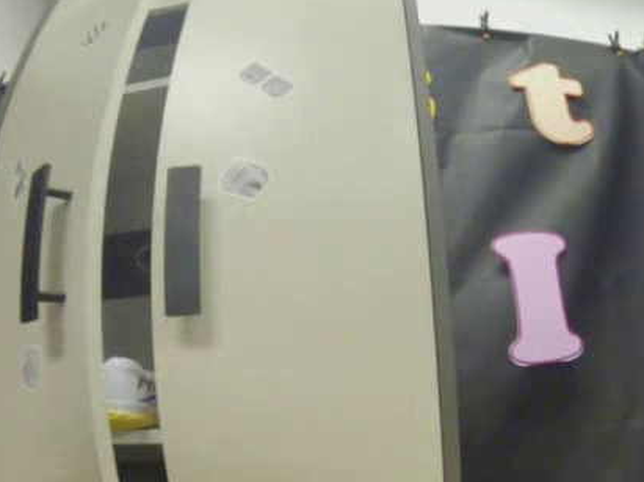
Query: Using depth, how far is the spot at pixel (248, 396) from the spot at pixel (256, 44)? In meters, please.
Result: ~0.411 meters
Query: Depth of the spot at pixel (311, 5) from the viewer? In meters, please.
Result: ~0.544 meters
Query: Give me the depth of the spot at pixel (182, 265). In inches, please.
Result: ~15.4 inches
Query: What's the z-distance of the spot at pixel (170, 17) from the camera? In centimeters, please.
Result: ~64.9 centimeters
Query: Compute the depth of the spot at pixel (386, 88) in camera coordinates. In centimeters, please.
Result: ~51.0 centimeters
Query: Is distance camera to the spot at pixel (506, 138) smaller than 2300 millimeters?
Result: yes
